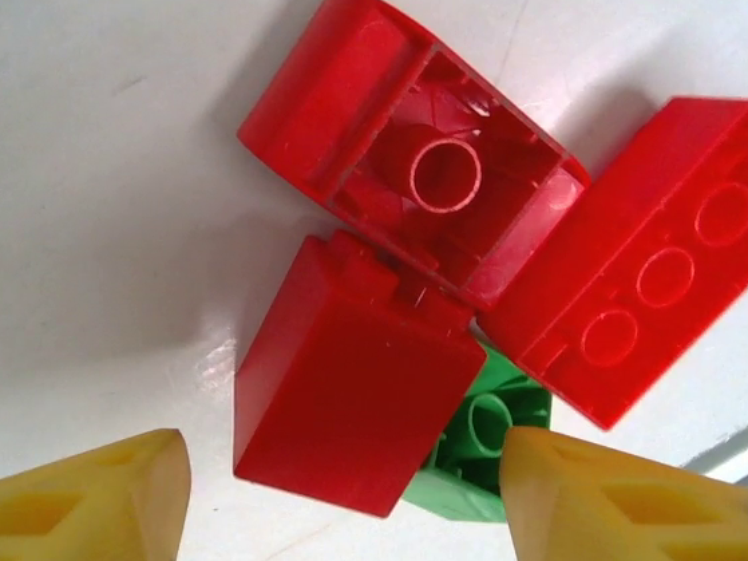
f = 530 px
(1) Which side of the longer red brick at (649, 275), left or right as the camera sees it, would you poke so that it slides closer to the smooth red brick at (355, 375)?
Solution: Right.
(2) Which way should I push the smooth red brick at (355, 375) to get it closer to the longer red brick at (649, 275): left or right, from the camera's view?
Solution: Right.
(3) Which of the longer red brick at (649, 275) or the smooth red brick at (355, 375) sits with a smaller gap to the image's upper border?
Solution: The longer red brick.
